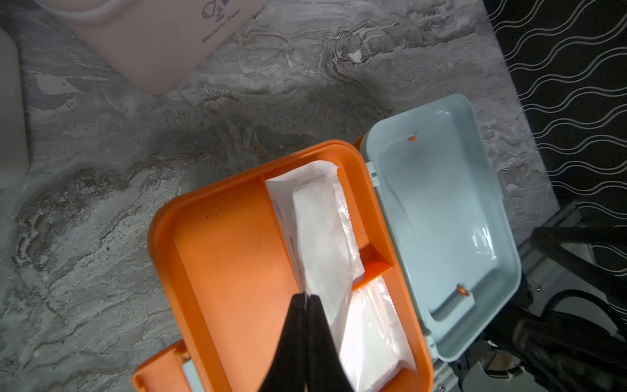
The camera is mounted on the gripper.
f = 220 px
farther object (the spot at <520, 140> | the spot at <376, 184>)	The spot at <520, 140>
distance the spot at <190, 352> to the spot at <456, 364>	394 mm
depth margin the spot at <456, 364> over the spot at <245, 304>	166 mm
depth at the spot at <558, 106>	410 mm
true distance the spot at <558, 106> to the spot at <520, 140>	95 mm
